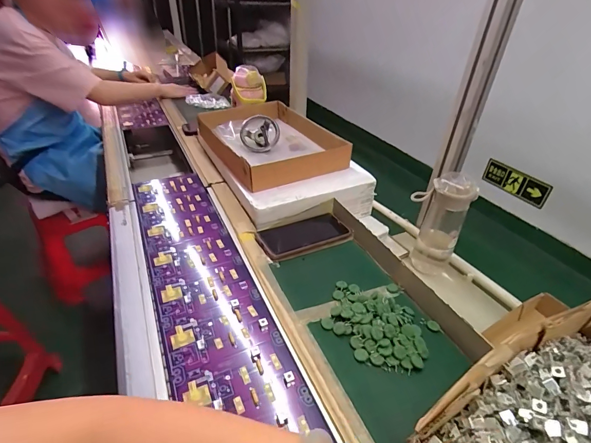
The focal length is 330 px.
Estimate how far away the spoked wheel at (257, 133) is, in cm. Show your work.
Opposite edges: (239, 133), (280, 133)
Real span: about 10.0 cm
Span in pixels = 280 - 239 = 41 px
Distance = focal length * real span / span in pixels = 330 * 10.0 / 41 = 80.5 cm
